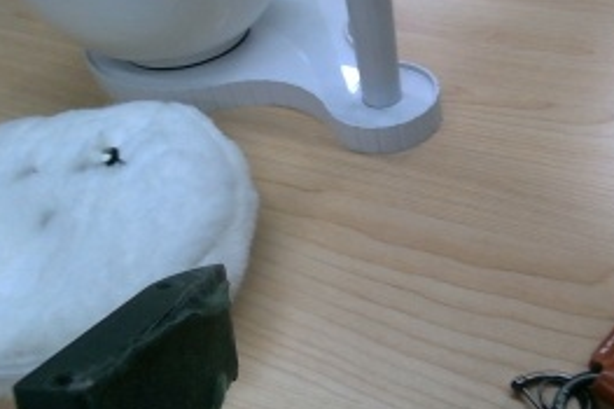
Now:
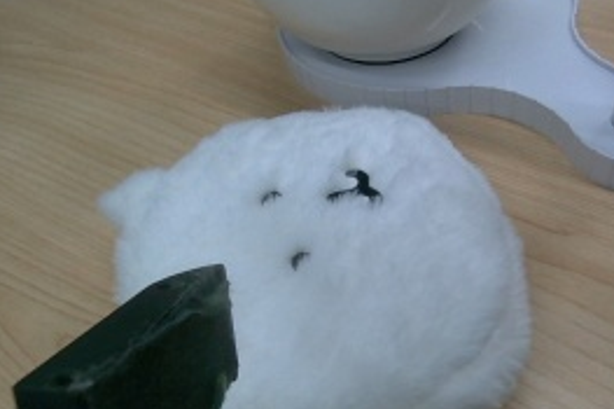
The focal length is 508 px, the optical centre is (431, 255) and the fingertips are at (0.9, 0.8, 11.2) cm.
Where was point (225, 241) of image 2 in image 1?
out of view
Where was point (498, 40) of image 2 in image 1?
[278, 42]
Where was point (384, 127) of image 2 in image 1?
[145, 112]
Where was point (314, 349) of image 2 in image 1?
[44, 285]
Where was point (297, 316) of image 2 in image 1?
[38, 266]
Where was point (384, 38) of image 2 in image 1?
[163, 43]
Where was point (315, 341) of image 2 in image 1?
[46, 278]
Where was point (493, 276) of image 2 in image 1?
[207, 213]
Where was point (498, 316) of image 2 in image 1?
[207, 243]
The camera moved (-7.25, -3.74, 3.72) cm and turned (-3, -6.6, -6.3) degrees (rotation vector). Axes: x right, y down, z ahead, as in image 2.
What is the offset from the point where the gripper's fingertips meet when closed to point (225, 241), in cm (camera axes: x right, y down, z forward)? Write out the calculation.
Same point in image 1: out of view, so can't triangulate
Depth by eye ~ 16.1 cm
Right of the camera = (x - centre x) * depth / focal length = (225 - 431) * 16.1 / 508 = -6.5 cm
Down from the camera = (y - centre y) * depth / focal length = (241 - 255) * 16.1 / 508 = -0.4 cm
Offset = (right, down, depth) - fingertips = (-6.5, -0.4, 16.1) - (0.9, 0.8, 11.2) = (-7.4, -1.2, 4.9) cm
Between the fingers? no
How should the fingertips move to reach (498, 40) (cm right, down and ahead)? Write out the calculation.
Same point in image 1: (278, 42)
Lens distortion: small
Without the rotation = (278, 42) rotated by (3, 6.6, 6.3) degrees = (362, 3)
Parallax in x = 362 - 498 = -136 px
Pixels from centre = 362 - 431 = -69 px
Depth = (focal length * move right - pixels from centre * move ahead) / parallax = (508 * (-7.25) - (-69) * 3.72) / (-136) = (-3683 - (-256.68)) / (-136) = -3426.32 / (-136) = 25.2 cm
Right of the camera = (x - centre x) * depth / focal length = (498 - 431) * 25.2 / 508 = 3.3 cm
Down from the camera = (y - centre y) * depth / focal length = (40 - 255) * 25.2 / 508 = -10.7 cm
Offset = (right, down, depth) - fingertips = (3.3, -10.7, 25.2) - (0.9, 0.8, 11.2) = (2.4, -11.5, 14.0) cm
Between the fingers? no
